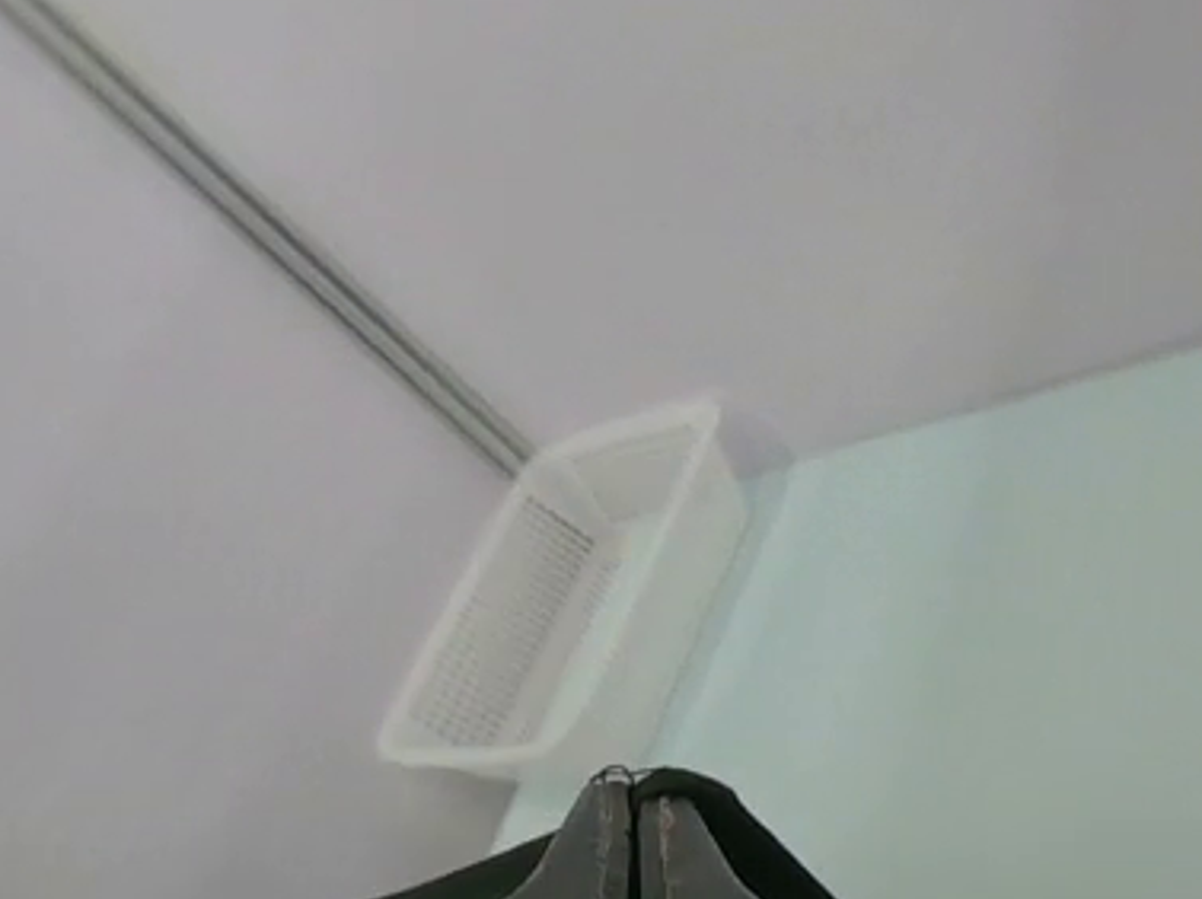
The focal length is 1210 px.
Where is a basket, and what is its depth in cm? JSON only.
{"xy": [549, 661], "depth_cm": 105.3}
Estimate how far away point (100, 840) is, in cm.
87.1
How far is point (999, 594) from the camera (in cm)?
76.3
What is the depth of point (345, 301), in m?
1.049
